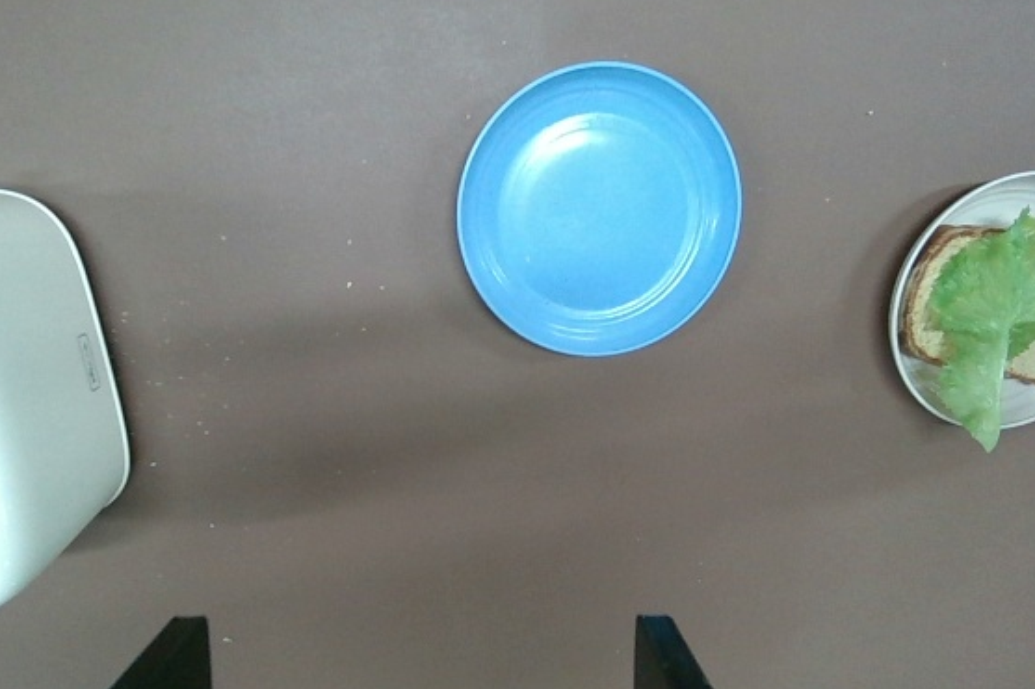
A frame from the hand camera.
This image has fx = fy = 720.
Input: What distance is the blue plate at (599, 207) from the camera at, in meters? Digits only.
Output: 0.505
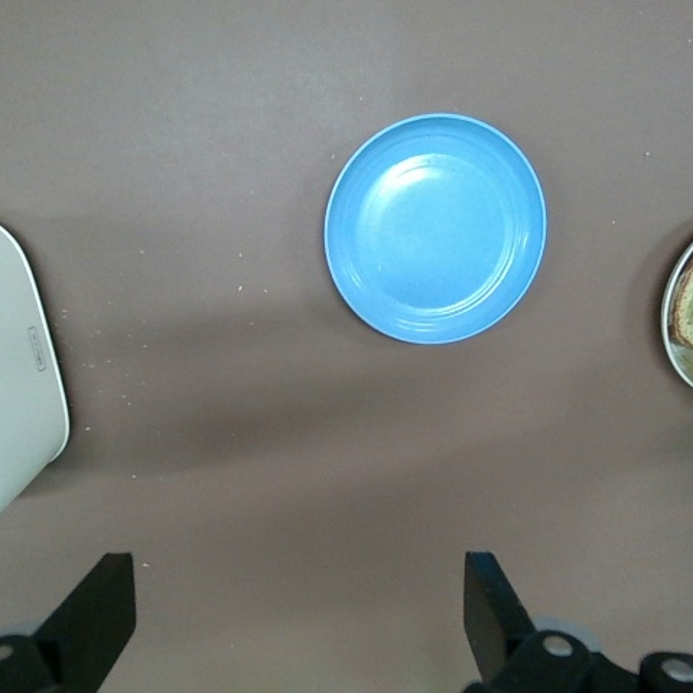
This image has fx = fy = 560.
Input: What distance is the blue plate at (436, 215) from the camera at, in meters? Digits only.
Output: 0.500
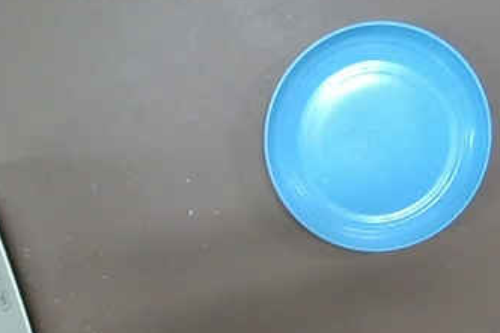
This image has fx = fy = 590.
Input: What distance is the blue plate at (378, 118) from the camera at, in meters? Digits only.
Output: 0.517
